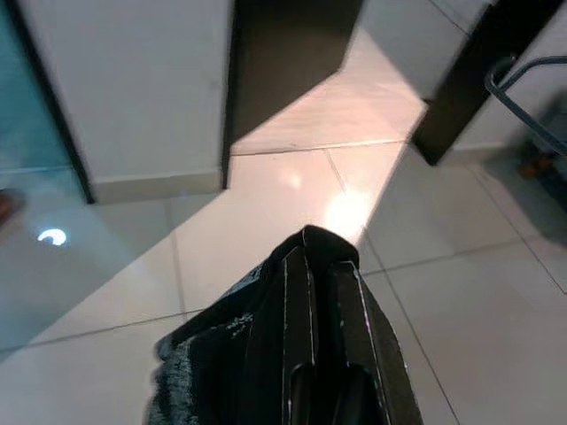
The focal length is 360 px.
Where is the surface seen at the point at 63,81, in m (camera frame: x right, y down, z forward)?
(-0.433, -0.253, 0.690)

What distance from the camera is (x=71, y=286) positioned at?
84.0 centimetres

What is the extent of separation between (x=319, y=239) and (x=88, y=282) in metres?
0.91

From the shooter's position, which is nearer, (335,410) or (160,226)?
(335,410)

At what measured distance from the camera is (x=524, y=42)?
96.1cm

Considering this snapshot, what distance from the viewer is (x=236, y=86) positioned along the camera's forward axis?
2.729 ft

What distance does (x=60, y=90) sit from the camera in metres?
0.70

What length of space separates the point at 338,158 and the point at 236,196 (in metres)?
0.39

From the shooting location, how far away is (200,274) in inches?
35.67

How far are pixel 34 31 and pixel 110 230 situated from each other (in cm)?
48.0

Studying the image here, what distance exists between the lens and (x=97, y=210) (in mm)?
946

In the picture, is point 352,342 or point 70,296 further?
point 70,296

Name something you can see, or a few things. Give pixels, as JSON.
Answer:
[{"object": "black garment", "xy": [221, 371]}]

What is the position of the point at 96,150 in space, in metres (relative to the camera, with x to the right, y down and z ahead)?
(-0.446, -0.145, 0.836)

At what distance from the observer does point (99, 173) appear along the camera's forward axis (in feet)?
2.92

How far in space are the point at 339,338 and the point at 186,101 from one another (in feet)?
2.67

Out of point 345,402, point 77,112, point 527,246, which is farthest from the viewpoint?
point 527,246

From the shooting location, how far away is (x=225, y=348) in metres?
0.10
